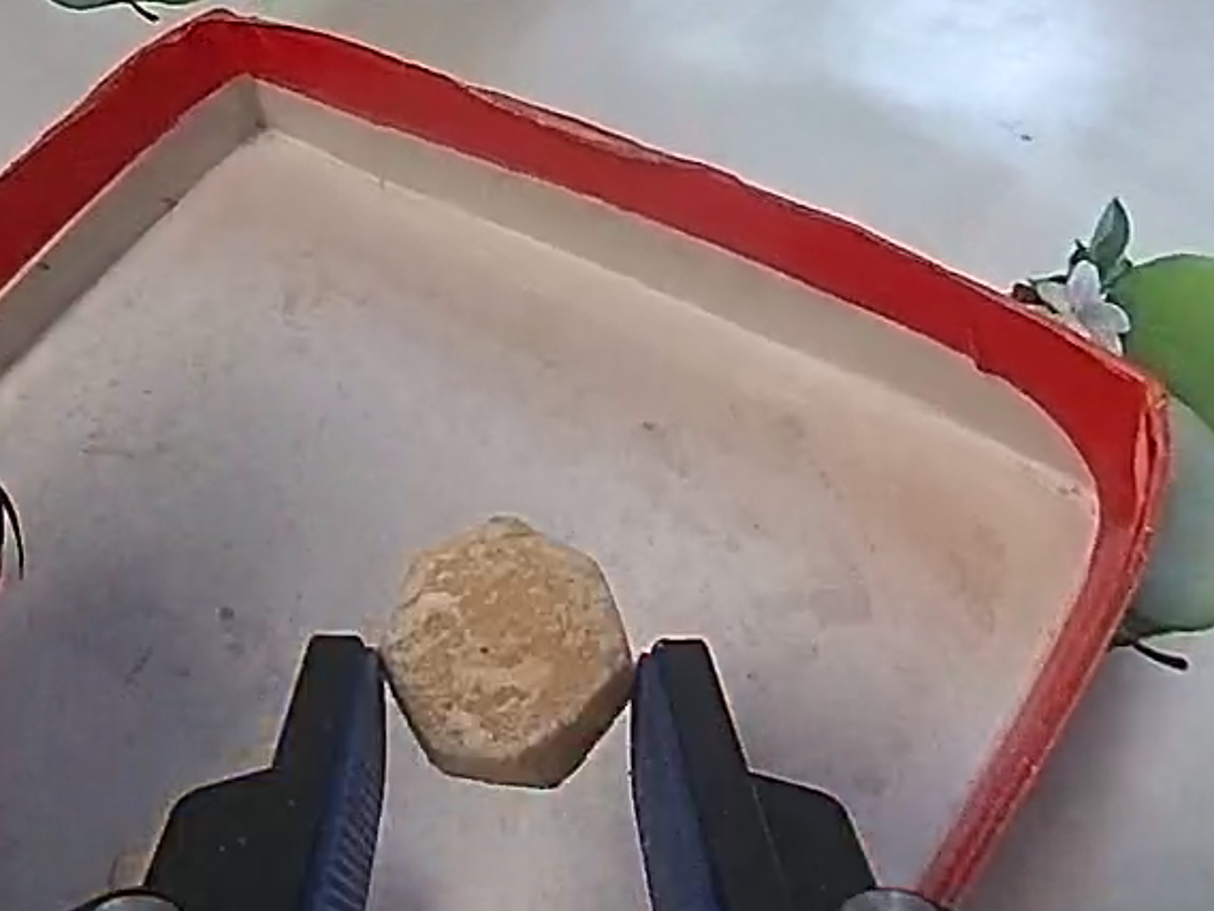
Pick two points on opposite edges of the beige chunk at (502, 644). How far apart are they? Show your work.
Real size ≈ 2.6 cm
Endpoints: (453, 537), (565, 779)
Size in the image = √((565 − 453)² + (779 − 537)²) = 267 px
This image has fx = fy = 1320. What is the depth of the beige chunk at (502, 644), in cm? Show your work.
Distance = focal length × real size / size in the image = 1320 × 2.6 / 267 = 12.9 cm
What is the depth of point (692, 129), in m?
0.259
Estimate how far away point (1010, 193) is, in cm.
22.9
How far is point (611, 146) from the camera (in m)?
0.214
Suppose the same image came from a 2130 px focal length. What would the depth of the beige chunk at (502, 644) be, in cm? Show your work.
Distance = focal length × real size / size in the image = 2130 × 2.6 / 267 = 20.7 cm
